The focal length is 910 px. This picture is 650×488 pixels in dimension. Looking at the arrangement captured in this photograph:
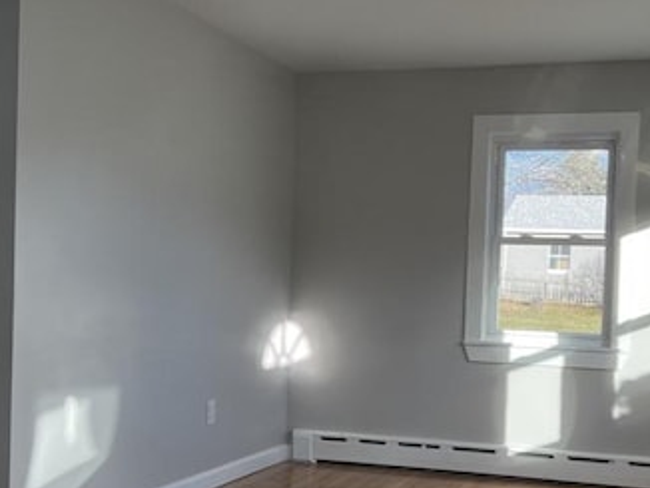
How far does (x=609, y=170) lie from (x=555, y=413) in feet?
4.55

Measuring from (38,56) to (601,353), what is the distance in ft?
10.3

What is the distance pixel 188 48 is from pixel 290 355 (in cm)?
195

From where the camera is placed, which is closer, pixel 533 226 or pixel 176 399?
pixel 176 399

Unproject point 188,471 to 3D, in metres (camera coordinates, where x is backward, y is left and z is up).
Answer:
(-4.43, 0.66, -1.11)

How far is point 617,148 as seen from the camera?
492 centimetres

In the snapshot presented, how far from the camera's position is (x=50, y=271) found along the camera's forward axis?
11.6ft

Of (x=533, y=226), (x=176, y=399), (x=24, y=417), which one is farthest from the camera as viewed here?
(x=533, y=226)

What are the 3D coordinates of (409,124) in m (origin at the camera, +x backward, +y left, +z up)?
(-5.36, -0.50, 0.70)

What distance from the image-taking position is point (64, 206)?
360 cm

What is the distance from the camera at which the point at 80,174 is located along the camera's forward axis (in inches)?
145

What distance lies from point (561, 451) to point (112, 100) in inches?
116

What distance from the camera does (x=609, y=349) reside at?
4.80 m

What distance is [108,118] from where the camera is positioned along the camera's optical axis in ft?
12.7

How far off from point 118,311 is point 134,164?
0.64 metres

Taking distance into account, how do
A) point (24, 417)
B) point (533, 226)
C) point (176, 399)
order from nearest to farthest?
point (24, 417) < point (176, 399) < point (533, 226)

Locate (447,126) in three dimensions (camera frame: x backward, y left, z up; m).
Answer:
(-5.27, -0.71, 0.68)

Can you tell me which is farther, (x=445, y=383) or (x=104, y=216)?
(x=445, y=383)

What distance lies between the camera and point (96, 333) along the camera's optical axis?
12.4 feet

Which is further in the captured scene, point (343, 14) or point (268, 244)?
point (268, 244)

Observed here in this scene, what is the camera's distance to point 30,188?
3.42 m

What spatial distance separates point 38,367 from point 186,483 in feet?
4.01

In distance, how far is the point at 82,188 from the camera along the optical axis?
3702 millimetres
